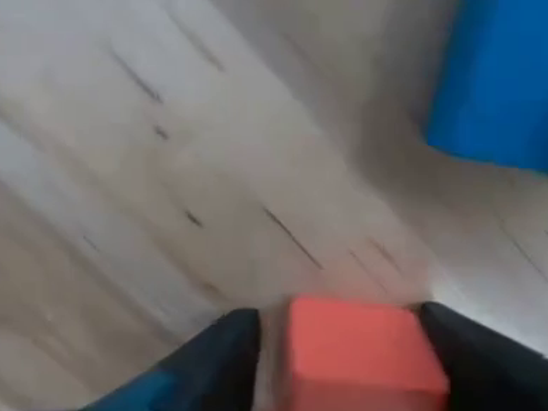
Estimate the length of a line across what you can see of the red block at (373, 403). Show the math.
Physical size ≈ 3.0 cm
Edge pixels: (284, 395), (443, 410)
Size in the image = √((443 − 284)² + (410 − 395)²) = 160 px
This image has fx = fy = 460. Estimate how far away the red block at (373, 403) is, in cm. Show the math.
Distance from the camera = focal length × physical size / size in the image = 460 × 3.0 / 160 = 8.6 cm
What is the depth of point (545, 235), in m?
0.104
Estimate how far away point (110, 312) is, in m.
0.106
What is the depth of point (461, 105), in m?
0.081
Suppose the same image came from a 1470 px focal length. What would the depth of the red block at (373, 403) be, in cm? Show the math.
Distance from the camera = focal length × physical size / size in the image = 1470 × 3.0 / 160 = 27.6 cm
